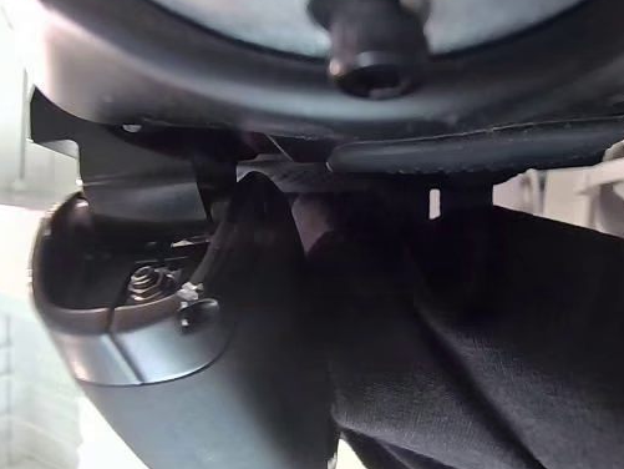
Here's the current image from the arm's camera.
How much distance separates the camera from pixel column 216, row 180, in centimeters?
7.1 cm

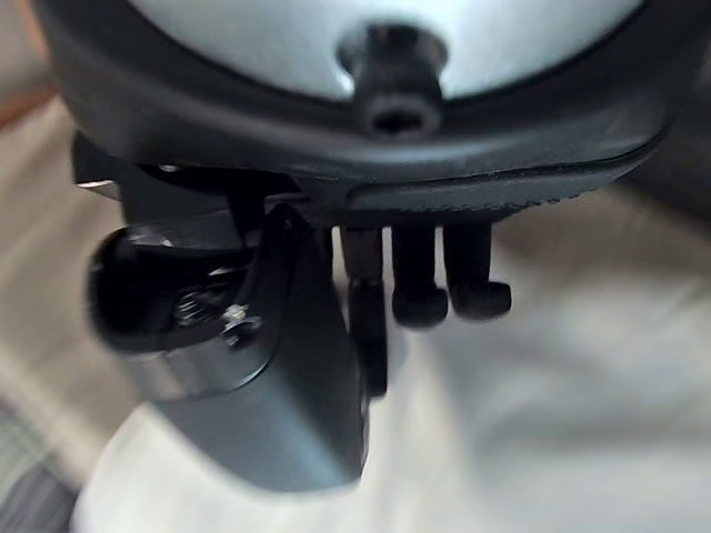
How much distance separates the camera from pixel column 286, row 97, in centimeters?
4.8 cm

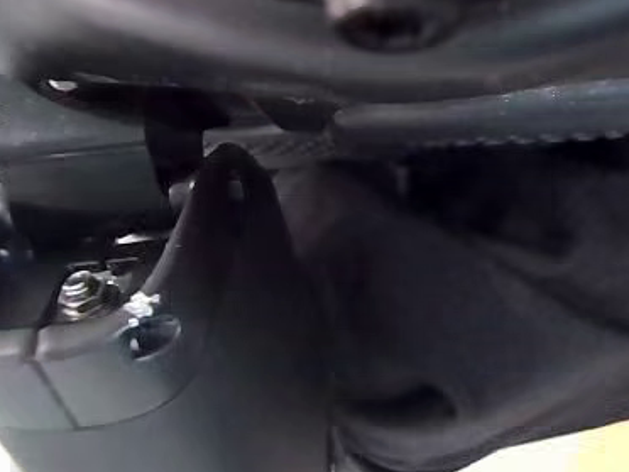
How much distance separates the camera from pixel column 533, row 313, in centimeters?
10.0 cm

